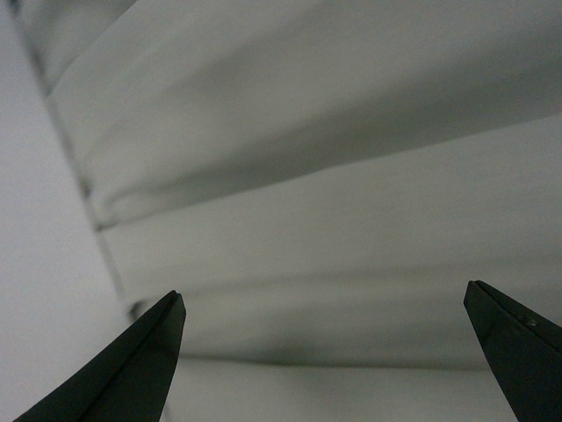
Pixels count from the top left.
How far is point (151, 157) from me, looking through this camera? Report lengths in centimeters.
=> Close to 30 cm.
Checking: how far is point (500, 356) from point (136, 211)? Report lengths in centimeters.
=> It comes to 30 cm.
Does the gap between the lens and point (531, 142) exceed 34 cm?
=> No.
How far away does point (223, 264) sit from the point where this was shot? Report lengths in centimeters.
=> 26 cm, roughly.
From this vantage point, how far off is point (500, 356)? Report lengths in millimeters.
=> Roughly 85 mm.
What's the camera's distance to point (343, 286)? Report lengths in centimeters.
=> Its depth is about 22 cm.
